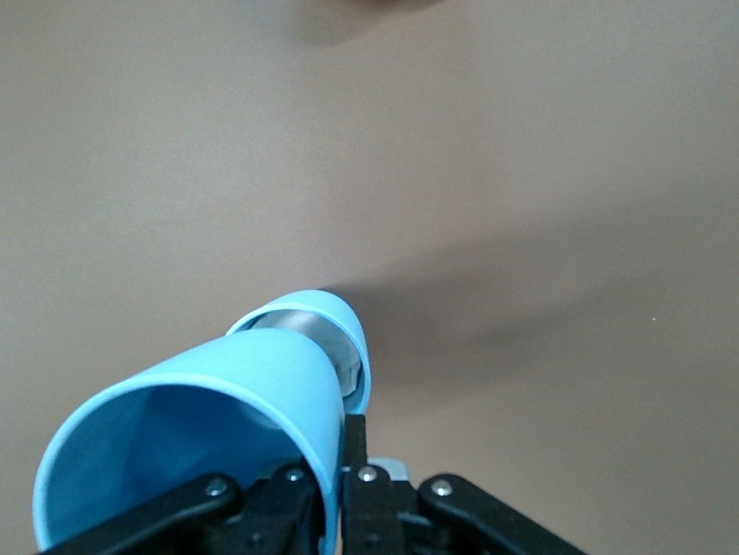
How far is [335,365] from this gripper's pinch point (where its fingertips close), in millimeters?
149

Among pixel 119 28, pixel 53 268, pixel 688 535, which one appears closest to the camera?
pixel 119 28

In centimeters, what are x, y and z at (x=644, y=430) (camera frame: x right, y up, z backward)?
(20.7, -11.5, -33.6)

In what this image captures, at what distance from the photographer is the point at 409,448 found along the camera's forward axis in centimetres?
34.2

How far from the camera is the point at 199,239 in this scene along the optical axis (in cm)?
32.1

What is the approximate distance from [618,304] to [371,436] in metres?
0.207

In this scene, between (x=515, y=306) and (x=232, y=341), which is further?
(x=515, y=306)

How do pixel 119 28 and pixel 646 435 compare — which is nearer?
pixel 119 28

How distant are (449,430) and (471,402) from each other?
0.090ft

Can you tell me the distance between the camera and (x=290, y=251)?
321mm

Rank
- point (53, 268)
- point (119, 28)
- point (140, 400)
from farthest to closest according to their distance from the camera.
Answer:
point (53, 268), point (119, 28), point (140, 400)

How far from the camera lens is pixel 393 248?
1.048ft

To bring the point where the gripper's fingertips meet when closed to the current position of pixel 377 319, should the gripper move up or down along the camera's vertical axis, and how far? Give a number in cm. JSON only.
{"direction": "up", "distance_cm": 3.0}

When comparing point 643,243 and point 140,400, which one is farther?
point 643,243

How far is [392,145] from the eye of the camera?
309 millimetres

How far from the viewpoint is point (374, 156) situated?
0.310m

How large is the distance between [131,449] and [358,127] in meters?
0.237

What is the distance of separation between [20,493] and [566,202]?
1.556ft

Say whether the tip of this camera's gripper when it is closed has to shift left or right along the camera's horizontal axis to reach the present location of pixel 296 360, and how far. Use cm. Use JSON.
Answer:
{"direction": "left", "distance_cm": 1.9}

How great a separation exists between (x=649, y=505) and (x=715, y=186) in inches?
9.66

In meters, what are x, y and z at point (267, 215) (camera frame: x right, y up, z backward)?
(-0.075, 0.045, -0.317)

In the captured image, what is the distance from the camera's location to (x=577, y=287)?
1.054ft

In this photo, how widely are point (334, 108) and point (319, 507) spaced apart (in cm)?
25.7

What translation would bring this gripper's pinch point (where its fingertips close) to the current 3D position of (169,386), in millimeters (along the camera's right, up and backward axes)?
(-69, 18, -10)

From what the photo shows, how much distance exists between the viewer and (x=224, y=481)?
0.370 ft

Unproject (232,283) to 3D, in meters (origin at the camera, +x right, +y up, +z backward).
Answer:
(-0.102, -0.003, -0.325)

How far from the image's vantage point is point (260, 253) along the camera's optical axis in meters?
0.321
